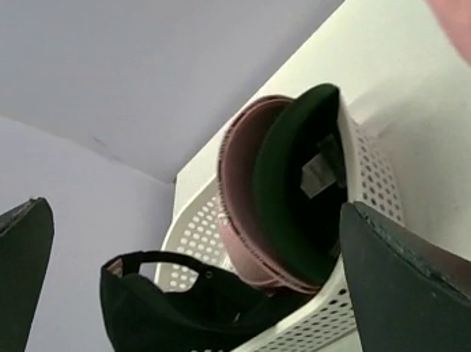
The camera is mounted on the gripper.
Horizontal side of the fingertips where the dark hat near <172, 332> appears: left
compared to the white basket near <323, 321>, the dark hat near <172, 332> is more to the left in this shot.
